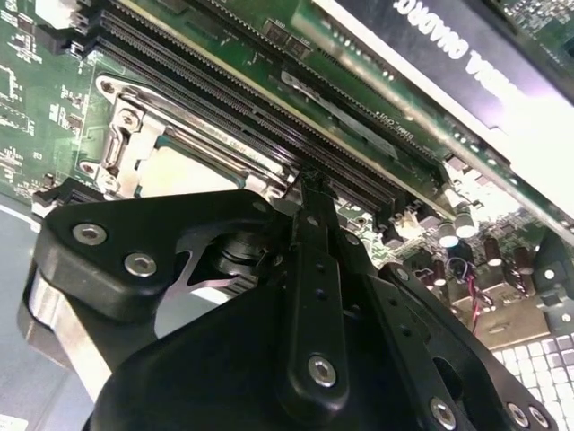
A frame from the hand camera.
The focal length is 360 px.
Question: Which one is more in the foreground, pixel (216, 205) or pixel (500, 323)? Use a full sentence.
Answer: Looking at pixel (216, 205) and pixel (500, 323), the camera sits closer to pixel (216, 205).

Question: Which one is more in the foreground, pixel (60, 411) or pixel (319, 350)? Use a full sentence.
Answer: Looking at pixel (60, 411) and pixel (319, 350), the camera sits closer to pixel (319, 350).

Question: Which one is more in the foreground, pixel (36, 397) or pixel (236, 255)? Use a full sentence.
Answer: Looking at pixel (36, 397) and pixel (236, 255), the camera sits closer to pixel (236, 255).

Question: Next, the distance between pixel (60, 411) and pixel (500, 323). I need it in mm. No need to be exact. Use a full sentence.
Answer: Going straight from pixel (60, 411) to pixel (500, 323) covers 224 millimeters.

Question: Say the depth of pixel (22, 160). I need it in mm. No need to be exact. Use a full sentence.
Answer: In camera coordinates, pixel (22, 160) has a depth of 184 millimeters.

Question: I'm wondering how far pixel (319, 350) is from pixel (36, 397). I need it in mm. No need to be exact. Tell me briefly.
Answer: Straight-line distance, pixel (36, 397) to pixel (319, 350): 181 millimeters.

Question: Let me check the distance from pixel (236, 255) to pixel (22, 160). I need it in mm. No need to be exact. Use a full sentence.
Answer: The vector from pixel (236, 255) to pixel (22, 160) has a length of 149 millimeters.

